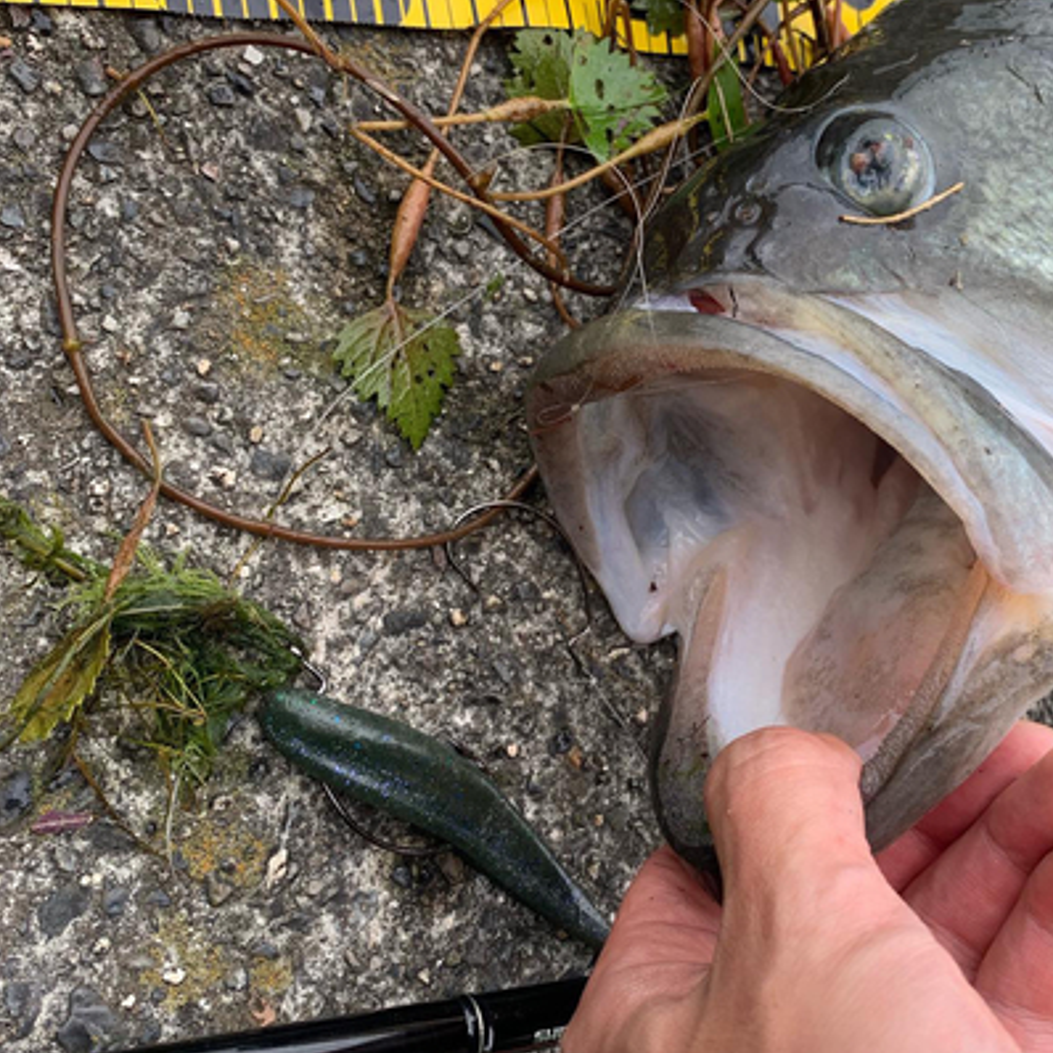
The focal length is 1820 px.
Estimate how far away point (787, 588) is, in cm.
27.1
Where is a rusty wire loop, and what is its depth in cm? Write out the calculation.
Location: (78, 345)
Edge pixels: (173, 48), (316, 546)
Apparent span = √((316 − 173)² + (546 − 48)²) = 518 px
Physical span ≈ 8.0 cm
Depth = focal length × physical span ÷ apparent span = 1820 × 8.0 ÷ 518 = 28.1 cm
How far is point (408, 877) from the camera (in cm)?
29.3
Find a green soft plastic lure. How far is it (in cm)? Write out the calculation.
Location: (429, 797)
Edge pixels: (276, 694), (607, 922)
Apparent span = √((607 − 276)² + (922 − 694)²) = 402 px
Physical span ≈ 6.3 cm
Depth = focal length × physical span ÷ apparent span = 1820 × 6.3 ÷ 402 = 28.5 cm
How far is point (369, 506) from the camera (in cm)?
29.8
